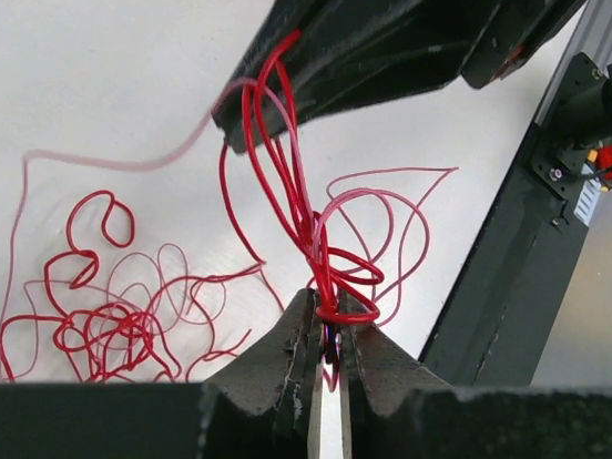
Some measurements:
Operator: What distance separates the spot at pixel (389, 368) from the camera?
Robot: 83 millimeters
Operator: Give me the range from the camera to the spot at pixel (387, 88).
Robot: 159 millimeters
Operator: what depth is the spot at pixel (245, 177) at
Robot: 402 millimeters
Operator: Depth difference? the spot at pixel (543, 326) vs. the spot at pixel (21, 368).
Robot: 174 millimeters
Operator: The spot at pixel (255, 18): more than 540 millimeters from the lens or not?
Robot: no
Operator: what is distance of the spot at pixel (575, 81) to the camera
Robot: 567 millimeters
